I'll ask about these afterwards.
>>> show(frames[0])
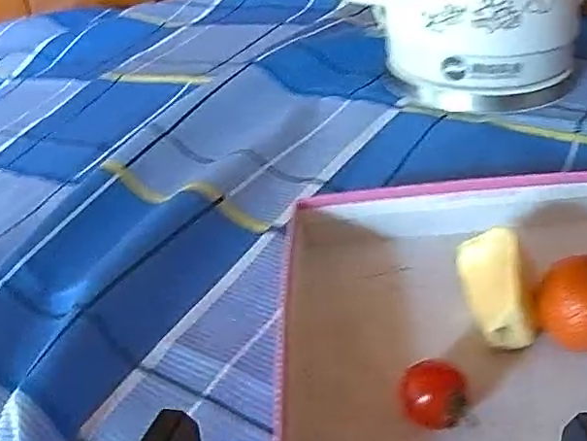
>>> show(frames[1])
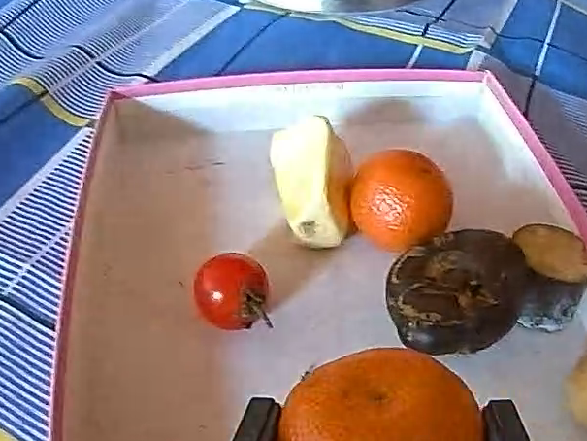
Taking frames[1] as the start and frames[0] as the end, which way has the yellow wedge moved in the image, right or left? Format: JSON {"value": "right"}
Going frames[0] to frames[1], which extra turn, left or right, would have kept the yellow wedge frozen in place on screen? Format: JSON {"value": "left"}
